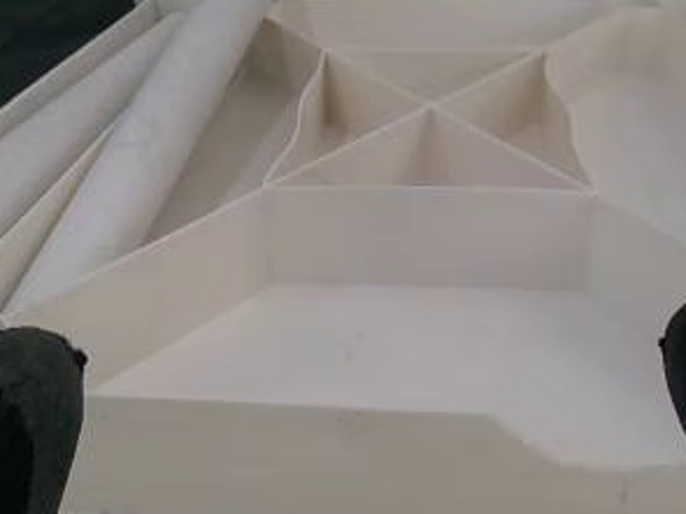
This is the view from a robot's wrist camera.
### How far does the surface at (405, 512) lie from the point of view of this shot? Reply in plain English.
From where the picture was taken, the surface at (405, 512) is about 18.5 cm away.

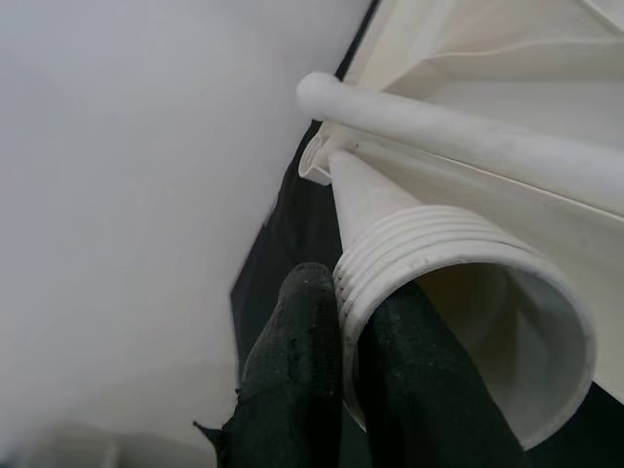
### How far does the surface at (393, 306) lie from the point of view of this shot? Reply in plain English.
From where the picture was taken, the surface at (393, 306) is about 6.7 cm away.

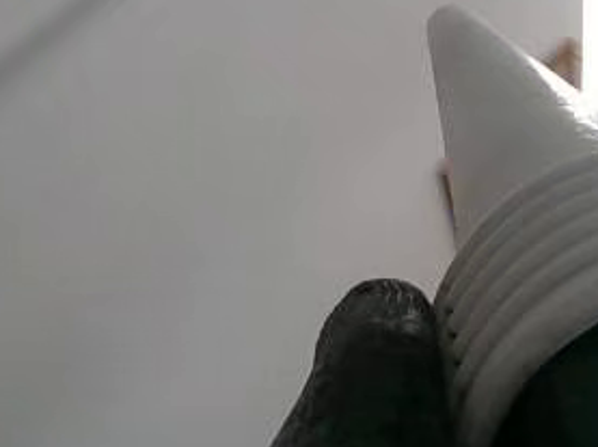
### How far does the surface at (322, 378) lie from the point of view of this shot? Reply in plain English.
From where the picture was taken, the surface at (322, 378) is about 7.0 cm away.

